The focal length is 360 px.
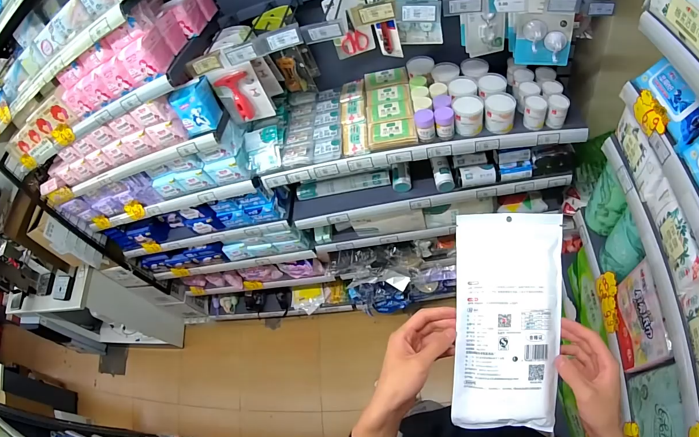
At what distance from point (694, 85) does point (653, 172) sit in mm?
239

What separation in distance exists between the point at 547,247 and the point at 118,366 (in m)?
2.61

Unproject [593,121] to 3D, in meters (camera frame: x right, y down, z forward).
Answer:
(0.784, -0.340, 0.944)

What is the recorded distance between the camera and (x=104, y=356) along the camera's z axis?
201.2 cm

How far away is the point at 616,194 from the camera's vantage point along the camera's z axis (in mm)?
711

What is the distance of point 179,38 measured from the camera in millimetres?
681

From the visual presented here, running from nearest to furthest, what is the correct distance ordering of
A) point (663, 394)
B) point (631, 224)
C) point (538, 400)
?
point (538, 400), point (663, 394), point (631, 224)

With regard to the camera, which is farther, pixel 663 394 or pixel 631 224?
pixel 631 224

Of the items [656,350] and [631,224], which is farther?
[631,224]

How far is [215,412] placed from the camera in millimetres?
1698

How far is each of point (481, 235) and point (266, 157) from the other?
0.66 meters

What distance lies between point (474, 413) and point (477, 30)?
0.78 meters

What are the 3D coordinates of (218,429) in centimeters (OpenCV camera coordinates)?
(-78.3, 112.9, 164.0)

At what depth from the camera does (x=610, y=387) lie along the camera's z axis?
0.962 feet

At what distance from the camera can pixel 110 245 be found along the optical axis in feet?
4.35

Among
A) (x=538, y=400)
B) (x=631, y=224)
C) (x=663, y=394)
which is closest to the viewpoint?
(x=538, y=400)

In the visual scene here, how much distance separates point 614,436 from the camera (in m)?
0.27

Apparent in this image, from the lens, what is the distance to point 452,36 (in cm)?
78.8

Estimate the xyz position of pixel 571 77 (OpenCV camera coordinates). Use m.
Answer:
(0.753, -0.521, 1.013)

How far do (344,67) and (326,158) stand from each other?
0.956ft

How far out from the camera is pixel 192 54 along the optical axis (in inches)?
28.86

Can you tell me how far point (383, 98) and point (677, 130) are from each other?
2.356 feet
